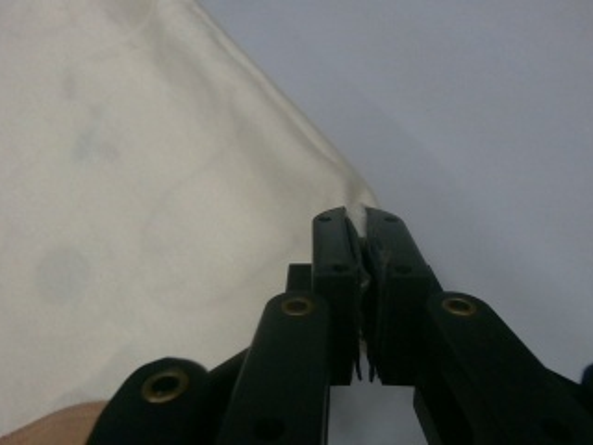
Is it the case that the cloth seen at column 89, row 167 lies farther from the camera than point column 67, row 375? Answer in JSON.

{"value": true}

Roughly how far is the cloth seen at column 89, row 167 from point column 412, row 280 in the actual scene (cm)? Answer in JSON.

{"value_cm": 15.6}

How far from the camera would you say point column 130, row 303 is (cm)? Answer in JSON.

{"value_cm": 14.2}

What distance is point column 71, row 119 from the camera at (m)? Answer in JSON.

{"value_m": 0.191}

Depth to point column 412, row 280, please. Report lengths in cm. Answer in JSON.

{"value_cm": 7.5}

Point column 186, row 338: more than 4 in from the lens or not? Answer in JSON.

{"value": true}

